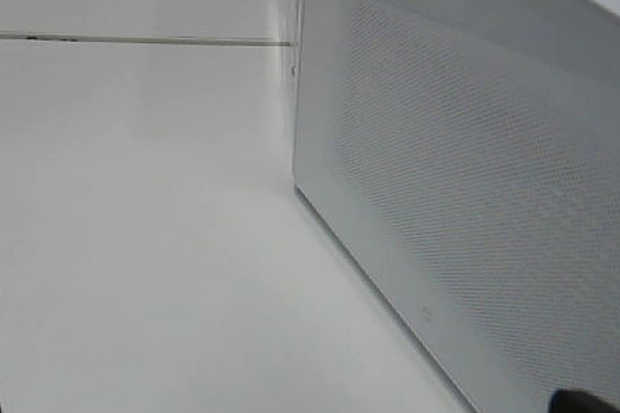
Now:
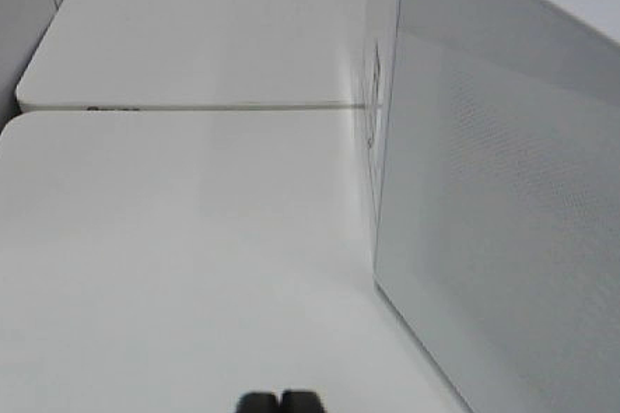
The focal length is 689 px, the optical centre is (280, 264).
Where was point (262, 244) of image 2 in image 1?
[193, 155]
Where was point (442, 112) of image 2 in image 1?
[344, 9]
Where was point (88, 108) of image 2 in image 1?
[28, 37]
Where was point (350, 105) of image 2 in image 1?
[278, 43]
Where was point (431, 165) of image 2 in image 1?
[337, 60]
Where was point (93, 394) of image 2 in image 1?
[36, 273]
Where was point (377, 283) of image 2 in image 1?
[296, 186]
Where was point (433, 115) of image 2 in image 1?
[337, 14]
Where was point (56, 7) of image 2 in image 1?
out of view
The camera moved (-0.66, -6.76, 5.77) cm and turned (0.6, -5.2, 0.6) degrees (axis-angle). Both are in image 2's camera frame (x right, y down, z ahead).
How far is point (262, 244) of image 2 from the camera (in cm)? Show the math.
Same point in image 1: (193, 155)
Lens distortion: small
Without the rotation = (193, 155) rotated by (-0.6, 5.2, -0.6) degrees = (255, 164)
Disparity in y = 164 - 244 = -80 px
Pixels from centre = 164 - 264 = -100 px
Depth = (focal length · move down - pixels from centre · move ahead) / disparity = (689 · (-6.76) - (-100) · 5.77) / (-80) = (-4657.64 - (-577)) / (-80) = -4080.64 / (-80) = 51.0 cm
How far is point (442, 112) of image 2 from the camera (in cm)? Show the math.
Same point in image 1: (344, 9)
Lens distortion: small
Without the rotation = (344, 9) rotated by (-0.6, 5.2, -0.6) degrees = (405, 13)
Disparity in y = 13 - 112 = -99 px
Pixels from centre = 13 - 264 = -251 px
Depth = (focal length · move down - pixels from centre · move ahead) / disparity = (689 · (-6.76) - (-251) · 5.77) / (-99) = (-4657.64 - (-1448.27)) / (-99) = -3209.37 / (-99) = 32.4 cm
